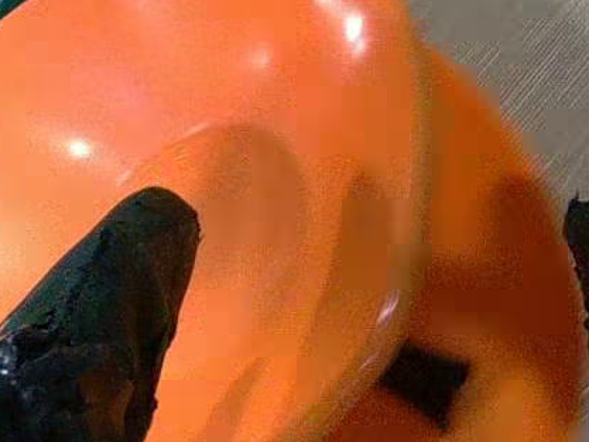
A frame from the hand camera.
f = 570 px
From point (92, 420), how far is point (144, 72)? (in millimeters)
144

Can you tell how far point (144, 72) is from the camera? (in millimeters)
190

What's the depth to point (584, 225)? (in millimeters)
91

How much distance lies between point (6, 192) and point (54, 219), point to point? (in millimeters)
18

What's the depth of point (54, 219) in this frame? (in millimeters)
206

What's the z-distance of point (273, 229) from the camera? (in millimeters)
161

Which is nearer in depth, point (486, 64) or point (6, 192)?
point (486, 64)

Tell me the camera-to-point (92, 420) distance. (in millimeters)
68

